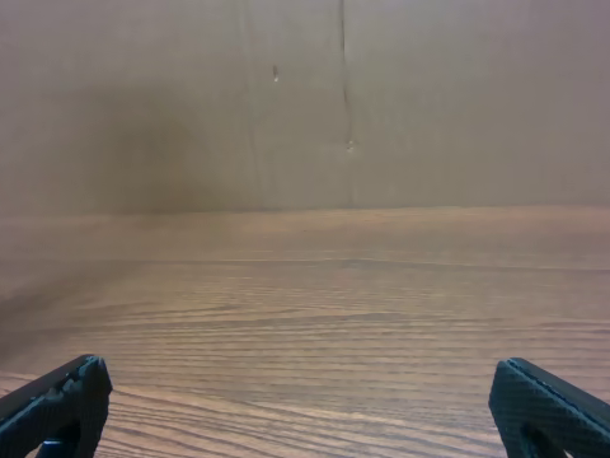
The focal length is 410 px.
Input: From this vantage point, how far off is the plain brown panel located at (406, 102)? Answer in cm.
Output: 57
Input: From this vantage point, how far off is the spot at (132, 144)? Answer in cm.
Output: 69
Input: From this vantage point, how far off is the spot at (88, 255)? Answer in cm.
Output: 61
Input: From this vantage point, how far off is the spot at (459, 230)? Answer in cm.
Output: 54
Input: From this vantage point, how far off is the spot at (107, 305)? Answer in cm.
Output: 48
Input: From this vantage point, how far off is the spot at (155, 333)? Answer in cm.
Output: 42
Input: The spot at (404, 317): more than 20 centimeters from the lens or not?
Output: yes
